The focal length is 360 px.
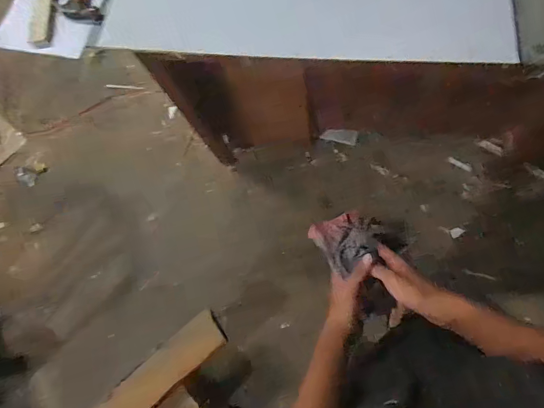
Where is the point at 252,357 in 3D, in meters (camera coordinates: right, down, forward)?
(-0.064, 0.551, 1.365)

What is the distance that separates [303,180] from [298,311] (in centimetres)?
50.8

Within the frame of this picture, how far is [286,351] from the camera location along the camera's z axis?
1.35 m

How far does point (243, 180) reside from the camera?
1.42 m

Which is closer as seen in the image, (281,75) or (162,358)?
(162,358)

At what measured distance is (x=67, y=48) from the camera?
745 mm

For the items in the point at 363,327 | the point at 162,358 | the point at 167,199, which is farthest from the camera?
the point at 167,199

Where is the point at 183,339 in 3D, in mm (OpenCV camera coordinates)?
(-276, 429, 1214)

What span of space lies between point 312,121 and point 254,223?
465 mm

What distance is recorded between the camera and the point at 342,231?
1.960ft

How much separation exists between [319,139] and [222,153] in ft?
1.26

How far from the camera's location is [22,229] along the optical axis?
1553 mm

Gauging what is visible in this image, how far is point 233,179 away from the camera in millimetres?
1425

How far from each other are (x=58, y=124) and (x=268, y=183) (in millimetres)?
947

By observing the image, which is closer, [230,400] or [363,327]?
[363,327]

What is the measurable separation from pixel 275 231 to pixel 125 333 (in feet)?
2.22

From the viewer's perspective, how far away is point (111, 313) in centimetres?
142.5

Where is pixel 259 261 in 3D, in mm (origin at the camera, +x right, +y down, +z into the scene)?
(-43, 226, 1463)

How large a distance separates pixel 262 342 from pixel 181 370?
1.003 feet

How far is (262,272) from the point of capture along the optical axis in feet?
4.83

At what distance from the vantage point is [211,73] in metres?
1.29

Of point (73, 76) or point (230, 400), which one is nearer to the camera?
point (230, 400)

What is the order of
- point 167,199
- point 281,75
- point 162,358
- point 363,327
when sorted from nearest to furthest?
point 363,327 < point 162,358 < point 281,75 < point 167,199
